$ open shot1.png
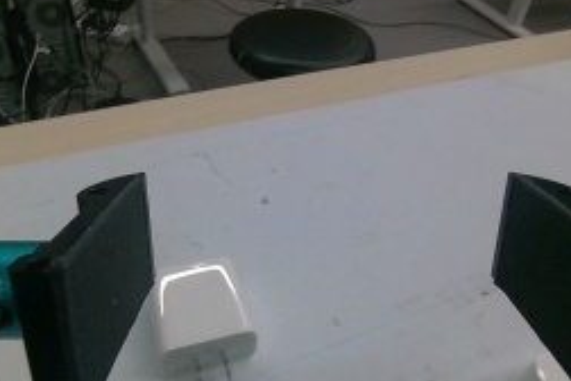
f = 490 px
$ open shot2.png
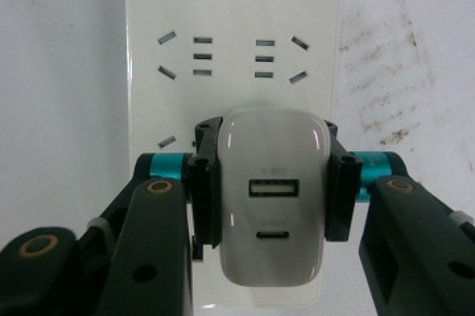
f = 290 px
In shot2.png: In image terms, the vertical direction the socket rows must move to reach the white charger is down.
